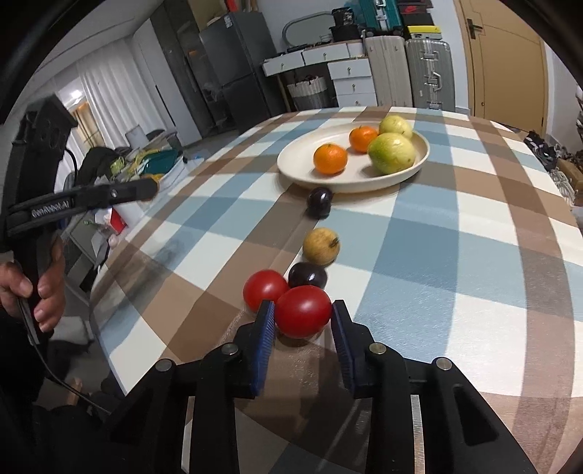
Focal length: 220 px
Hey, which is nearer the camera, the red tomato near [303, 310] or point [149, 247]? Reply in plain English.
Answer:
Weighing the red tomato near [303, 310] against point [149, 247] for camera distance, the nearer is the red tomato near [303, 310].
Which sits in front relative to the camera, point [431, 144] or point [114, 201]? Reply in plain English.
Answer:
In this photo, of point [431, 144] and point [114, 201], the one closer to the camera is point [114, 201].
Straight-line distance, point [255, 218] to the red tomato near [303, 310]? Reply in plain English.
Answer:
Point [255, 218] and the red tomato near [303, 310] are 15.6 cm apart.
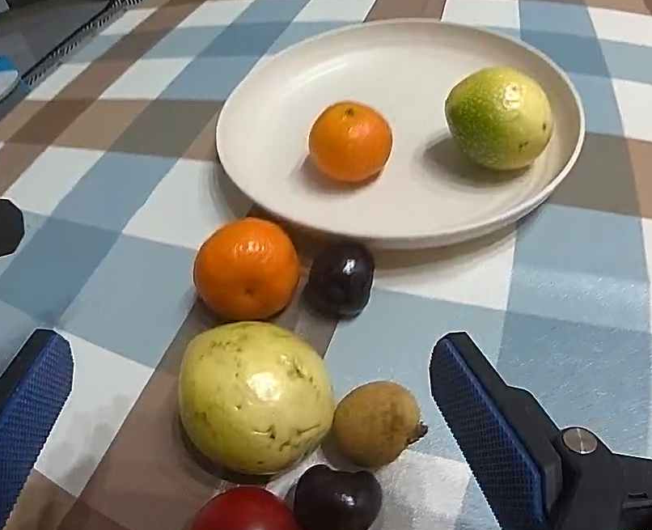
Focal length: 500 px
Hey, which is nearer the camera, the cream plate near [308, 75] or point [196, 377]? Reply in plain English.
Answer:
Weighing the cream plate near [308, 75] against point [196, 377] for camera distance, the nearer is point [196, 377].
Which sits in front relative to the camera, the yellow guava near [256, 395] or the green citrus near [498, 116]? Reply in plain English.
Answer:
In this photo, of the yellow guava near [256, 395] and the green citrus near [498, 116], the one closer to the camera is the yellow guava.
Straight-line distance, the cream plate near [308, 75] to the tangerine near [349, 141]? Reply in plain English.
Answer:
The cream plate near [308, 75] and the tangerine near [349, 141] are 10.9 cm apart.
